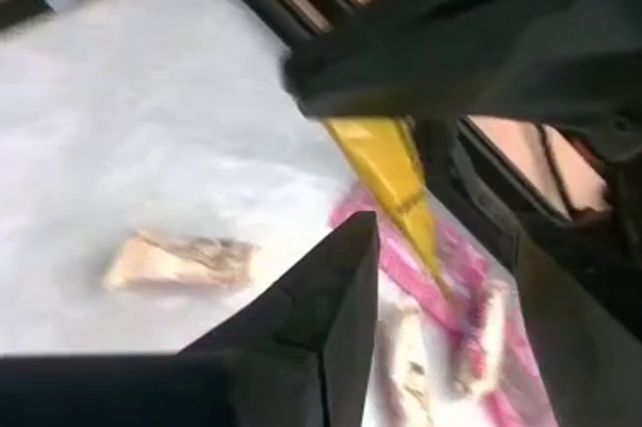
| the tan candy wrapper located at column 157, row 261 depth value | 0.257 metres. |
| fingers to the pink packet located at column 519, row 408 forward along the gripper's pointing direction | 0.181 metres. |
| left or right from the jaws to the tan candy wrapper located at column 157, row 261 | Left. |
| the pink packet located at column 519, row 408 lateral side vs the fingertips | Right. |
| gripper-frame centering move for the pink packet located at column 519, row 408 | Right by 0.073 metres, then down by 0.237 metres. |
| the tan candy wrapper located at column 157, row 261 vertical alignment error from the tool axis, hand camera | Down by 0.088 metres. |
